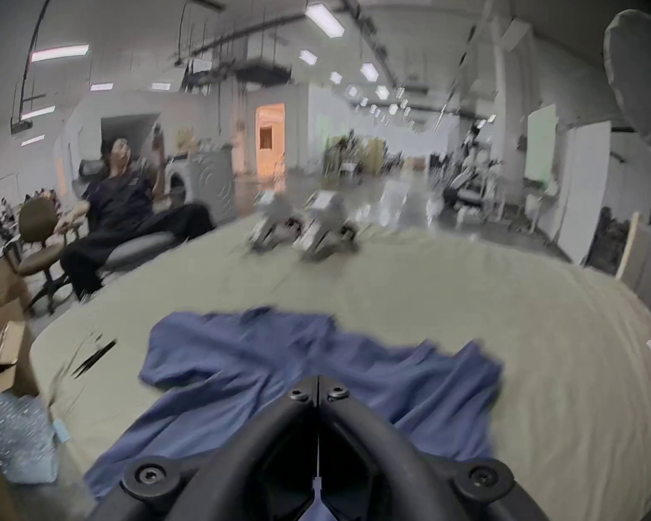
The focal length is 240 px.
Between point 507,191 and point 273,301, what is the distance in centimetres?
528.1

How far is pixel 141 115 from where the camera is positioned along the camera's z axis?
4292 mm

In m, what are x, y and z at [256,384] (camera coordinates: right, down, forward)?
(-0.092, 0.166, 0.285)

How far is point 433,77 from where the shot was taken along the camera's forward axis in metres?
5.069

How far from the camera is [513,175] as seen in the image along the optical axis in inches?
155.13

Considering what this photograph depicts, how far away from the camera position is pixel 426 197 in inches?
173.72

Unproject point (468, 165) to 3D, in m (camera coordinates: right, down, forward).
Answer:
(2.312, -1.549, 3.268)

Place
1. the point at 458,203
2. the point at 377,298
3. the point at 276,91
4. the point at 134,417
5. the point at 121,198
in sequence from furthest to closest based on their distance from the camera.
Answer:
the point at 276,91, the point at 458,203, the point at 121,198, the point at 377,298, the point at 134,417

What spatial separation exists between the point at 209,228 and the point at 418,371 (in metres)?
1.042

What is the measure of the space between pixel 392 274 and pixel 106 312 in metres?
0.713

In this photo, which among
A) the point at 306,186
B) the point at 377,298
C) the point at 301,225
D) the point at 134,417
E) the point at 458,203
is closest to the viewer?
the point at 134,417

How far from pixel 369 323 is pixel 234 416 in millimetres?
275

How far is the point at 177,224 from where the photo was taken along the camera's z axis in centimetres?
95.2

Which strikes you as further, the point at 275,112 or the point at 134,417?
the point at 275,112

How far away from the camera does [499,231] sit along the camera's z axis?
9.234 feet

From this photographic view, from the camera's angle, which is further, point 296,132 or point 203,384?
point 296,132

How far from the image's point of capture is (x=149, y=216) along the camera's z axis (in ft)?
3.359

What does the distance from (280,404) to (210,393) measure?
0.258 metres

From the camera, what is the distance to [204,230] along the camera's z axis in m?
1.016

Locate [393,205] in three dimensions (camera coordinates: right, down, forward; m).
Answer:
(1.120, -0.906, 3.793)

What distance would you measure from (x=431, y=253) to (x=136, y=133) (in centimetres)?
716.1

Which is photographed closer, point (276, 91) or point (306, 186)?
point (306, 186)

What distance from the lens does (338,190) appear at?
4.754 meters
